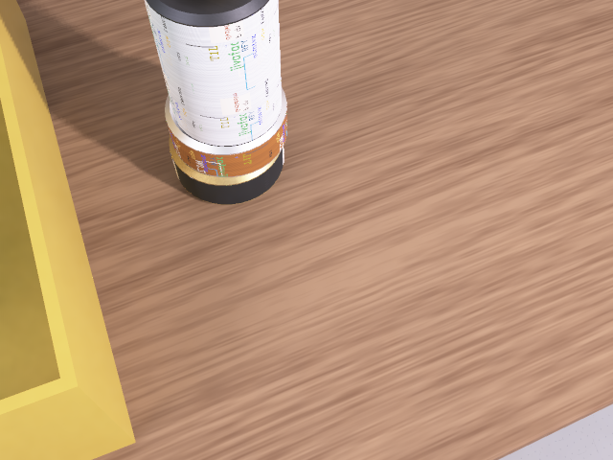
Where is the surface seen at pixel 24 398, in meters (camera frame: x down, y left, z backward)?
(0.076, 0.128, -0.291)

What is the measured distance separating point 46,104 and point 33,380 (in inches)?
9.09

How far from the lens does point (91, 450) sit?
1.240ft

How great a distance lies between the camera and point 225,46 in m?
0.346

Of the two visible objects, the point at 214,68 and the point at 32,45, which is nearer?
the point at 214,68

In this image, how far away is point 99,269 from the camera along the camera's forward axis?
457 mm

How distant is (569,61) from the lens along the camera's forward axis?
56.3 cm

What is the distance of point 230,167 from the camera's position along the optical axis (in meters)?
0.440

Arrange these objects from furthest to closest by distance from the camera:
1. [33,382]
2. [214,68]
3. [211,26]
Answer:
[33,382] > [214,68] > [211,26]

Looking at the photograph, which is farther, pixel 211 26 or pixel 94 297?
pixel 94 297

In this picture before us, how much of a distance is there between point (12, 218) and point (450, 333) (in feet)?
1.072

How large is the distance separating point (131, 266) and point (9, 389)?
0.111 m

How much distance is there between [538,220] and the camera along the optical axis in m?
0.481

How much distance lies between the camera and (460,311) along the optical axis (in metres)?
0.444

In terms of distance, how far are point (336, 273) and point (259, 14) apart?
19.2 cm

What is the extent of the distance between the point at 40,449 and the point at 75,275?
0.100 metres

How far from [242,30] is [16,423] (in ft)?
0.740

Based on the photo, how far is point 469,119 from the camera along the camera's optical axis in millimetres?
530

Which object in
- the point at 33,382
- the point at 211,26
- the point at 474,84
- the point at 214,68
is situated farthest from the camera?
the point at 474,84

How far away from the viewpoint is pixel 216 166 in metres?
0.439

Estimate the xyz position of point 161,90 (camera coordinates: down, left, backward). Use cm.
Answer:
(-11.8, 12.3, -54.2)

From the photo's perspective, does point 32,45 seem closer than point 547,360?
No

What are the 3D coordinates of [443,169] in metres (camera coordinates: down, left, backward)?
(-0.048, -0.108, -0.504)
